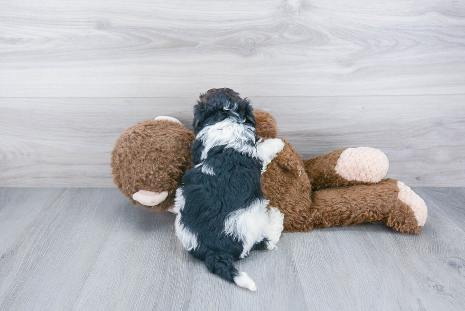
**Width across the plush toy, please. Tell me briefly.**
Side to side, the width of the plush toy is about 17.5 cm.

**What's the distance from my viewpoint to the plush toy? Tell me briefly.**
Seen from the camera, the plush toy lies at a depth of 71.1 cm.

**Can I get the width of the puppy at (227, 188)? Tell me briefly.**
For the puppy at (227, 188), the width is 12.1 cm.

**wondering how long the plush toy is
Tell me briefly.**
Physically, the plush toy is about 50.2 cm in length.

